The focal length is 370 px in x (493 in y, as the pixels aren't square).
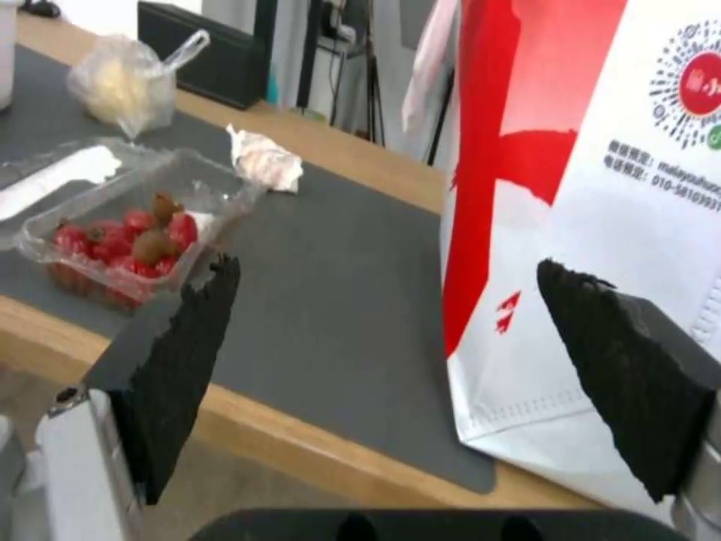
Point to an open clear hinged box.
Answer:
[127, 242]

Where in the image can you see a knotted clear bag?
(127,79)

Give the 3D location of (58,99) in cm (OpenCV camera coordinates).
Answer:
(-39.9, -16.8, 47.5)

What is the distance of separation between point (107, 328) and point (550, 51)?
0.30 m

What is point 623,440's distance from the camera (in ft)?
0.30

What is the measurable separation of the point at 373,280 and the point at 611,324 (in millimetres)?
301

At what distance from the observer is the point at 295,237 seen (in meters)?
0.40

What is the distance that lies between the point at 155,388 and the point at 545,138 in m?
0.20

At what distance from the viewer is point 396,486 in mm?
234

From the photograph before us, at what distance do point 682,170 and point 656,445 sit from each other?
14.5cm

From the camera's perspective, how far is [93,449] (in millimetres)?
62

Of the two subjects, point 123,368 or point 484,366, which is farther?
point 484,366

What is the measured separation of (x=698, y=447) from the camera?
0.246 feet

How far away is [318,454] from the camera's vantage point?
23.2 cm

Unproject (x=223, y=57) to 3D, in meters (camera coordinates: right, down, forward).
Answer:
(-0.262, -0.302, 0.687)

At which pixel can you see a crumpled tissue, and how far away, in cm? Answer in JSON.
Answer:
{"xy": [264, 163], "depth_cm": 45.4}

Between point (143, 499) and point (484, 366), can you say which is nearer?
point (143, 499)

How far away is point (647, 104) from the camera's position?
0.17 meters

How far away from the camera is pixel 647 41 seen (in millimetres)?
169

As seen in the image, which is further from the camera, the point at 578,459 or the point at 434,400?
the point at 434,400
